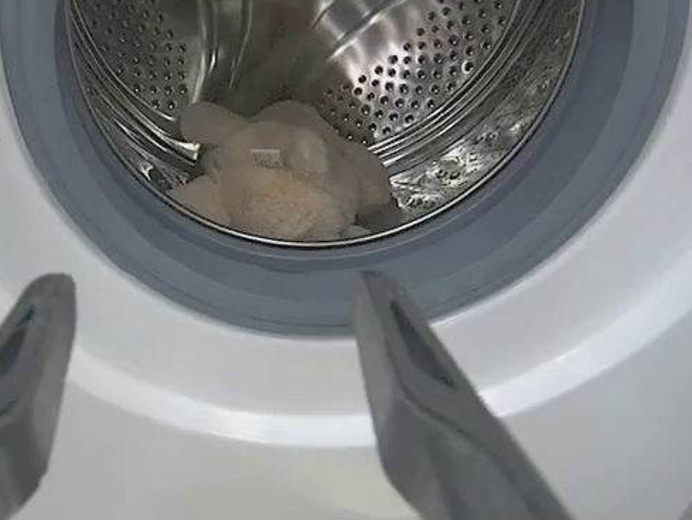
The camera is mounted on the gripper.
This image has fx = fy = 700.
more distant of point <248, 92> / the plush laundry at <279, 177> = point <248, 92>
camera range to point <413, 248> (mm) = 475
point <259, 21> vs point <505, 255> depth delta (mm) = 291
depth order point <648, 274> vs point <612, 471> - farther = point <612, 471>
